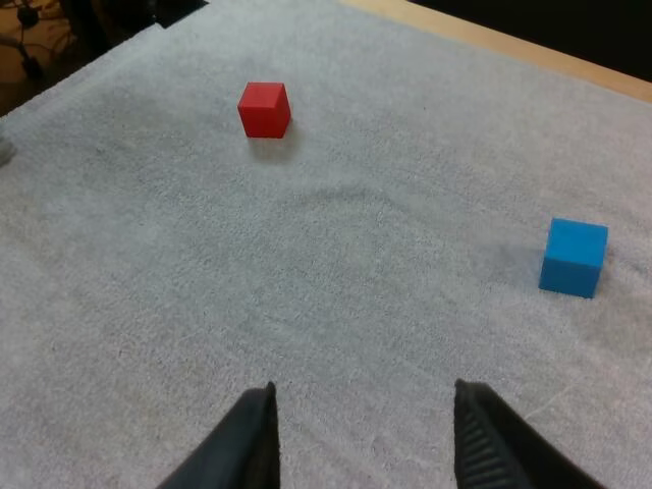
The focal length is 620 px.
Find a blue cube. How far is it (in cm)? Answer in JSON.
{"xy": [576, 249], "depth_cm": 44.8}
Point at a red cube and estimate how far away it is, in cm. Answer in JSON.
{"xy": [263, 107], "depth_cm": 59.9}
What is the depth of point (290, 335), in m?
0.48
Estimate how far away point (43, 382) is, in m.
0.49
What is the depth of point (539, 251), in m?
0.50
